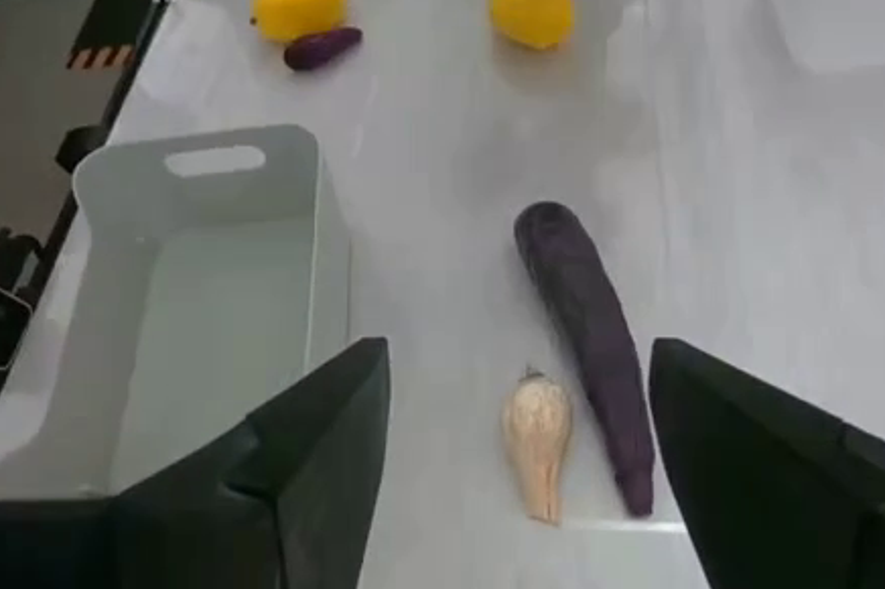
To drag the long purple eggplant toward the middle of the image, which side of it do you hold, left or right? Left.
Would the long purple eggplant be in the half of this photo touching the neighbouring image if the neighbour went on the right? Yes.
